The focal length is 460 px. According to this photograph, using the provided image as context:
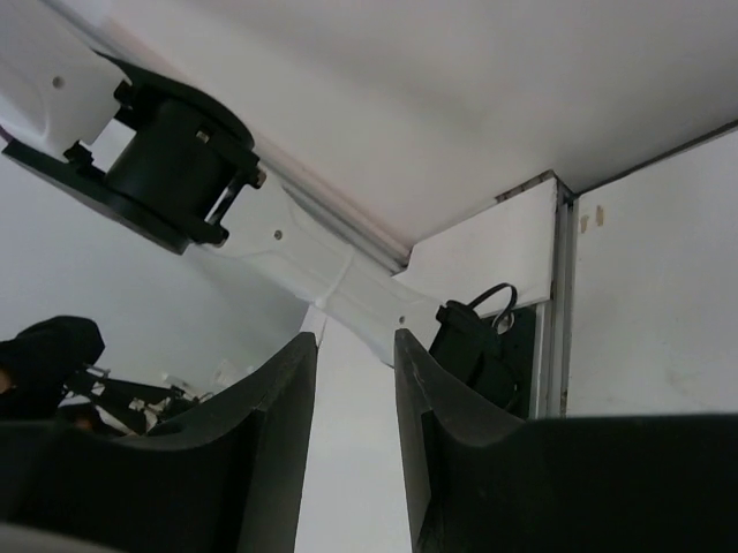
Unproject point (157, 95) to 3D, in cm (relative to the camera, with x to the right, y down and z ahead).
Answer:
(-13.5, -11.7, 28.6)

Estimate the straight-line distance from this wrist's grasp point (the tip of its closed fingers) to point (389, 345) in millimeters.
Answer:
222

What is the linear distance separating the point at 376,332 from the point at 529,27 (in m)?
0.355

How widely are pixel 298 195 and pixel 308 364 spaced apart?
23.90 inches

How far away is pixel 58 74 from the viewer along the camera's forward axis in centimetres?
24.5

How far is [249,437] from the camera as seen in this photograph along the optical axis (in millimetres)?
69

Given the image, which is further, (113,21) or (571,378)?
(113,21)

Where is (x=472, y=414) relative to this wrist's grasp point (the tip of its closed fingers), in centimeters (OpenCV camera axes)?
(2.3, 0.4, -7.0)

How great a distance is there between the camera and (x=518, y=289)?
1.745ft

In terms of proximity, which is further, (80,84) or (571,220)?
(571,220)

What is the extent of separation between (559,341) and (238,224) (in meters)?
0.334

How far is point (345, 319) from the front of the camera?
1.166 feet

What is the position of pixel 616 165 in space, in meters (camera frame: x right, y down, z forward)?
(0.310, -0.145, 0.572)

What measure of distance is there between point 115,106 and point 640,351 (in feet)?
1.424

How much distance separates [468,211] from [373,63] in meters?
0.269

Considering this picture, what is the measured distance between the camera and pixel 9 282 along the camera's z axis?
1.399 metres

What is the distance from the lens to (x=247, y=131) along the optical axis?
30.6 cm

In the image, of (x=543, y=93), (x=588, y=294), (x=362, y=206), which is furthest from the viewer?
(x=362, y=206)

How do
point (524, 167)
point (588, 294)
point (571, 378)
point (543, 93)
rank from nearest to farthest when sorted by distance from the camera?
1. point (571, 378)
2. point (588, 294)
3. point (543, 93)
4. point (524, 167)

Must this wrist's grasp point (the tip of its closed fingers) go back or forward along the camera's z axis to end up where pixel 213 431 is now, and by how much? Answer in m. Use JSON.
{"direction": "back", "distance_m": 0.079}

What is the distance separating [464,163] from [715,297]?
0.354m

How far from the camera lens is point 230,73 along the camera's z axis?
589mm

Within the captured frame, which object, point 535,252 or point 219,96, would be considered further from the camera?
point 219,96

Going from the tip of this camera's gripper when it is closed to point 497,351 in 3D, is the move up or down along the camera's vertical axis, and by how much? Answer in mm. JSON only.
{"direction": "down", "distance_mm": 53}

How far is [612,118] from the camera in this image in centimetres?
52.1

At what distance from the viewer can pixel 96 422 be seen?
983 mm

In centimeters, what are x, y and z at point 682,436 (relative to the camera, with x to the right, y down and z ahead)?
(2.3, 1.1, 3.3)
